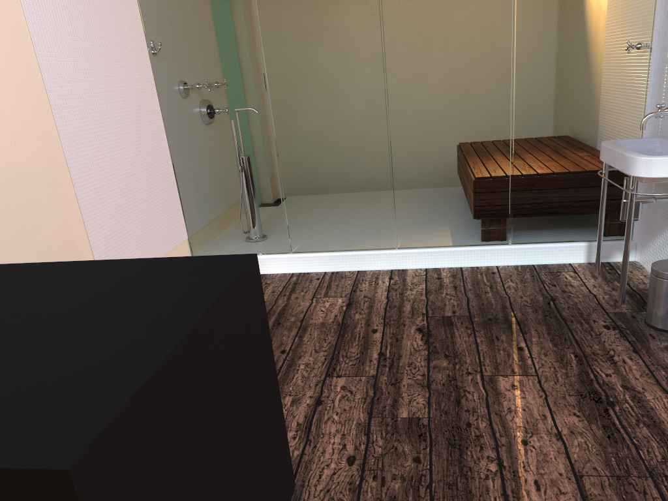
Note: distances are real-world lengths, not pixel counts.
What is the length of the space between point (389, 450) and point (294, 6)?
2452mm

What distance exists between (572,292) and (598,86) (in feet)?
3.68

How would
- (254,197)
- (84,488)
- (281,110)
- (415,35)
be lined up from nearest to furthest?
(84,488), (415,35), (281,110), (254,197)

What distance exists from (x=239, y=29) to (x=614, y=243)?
8.17 feet

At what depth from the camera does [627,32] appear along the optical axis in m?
3.01

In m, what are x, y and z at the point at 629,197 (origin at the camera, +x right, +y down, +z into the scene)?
(1.31, -0.34, 2.56)

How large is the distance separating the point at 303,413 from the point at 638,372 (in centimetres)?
131

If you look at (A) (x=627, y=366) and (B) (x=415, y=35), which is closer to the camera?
(A) (x=627, y=366)

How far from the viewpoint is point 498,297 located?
3.07 metres

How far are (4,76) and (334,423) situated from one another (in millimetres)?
1809

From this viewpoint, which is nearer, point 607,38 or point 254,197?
point 607,38

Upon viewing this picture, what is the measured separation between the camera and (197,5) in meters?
3.26

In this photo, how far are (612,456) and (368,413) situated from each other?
0.82 metres

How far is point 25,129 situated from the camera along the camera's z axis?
2299 millimetres

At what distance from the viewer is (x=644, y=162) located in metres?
2.42

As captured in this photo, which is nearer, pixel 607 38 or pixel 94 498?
pixel 94 498

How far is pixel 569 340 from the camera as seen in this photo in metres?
2.54

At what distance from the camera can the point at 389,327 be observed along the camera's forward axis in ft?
9.28

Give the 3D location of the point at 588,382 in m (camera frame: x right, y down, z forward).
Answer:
(0.97, 0.42, 2.21)

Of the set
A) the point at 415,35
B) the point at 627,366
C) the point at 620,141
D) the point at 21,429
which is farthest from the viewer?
the point at 415,35

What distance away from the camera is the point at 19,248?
2.23 meters

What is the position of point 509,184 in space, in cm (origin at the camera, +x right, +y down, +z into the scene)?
(102, -52, 336)

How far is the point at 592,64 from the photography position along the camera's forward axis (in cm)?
308
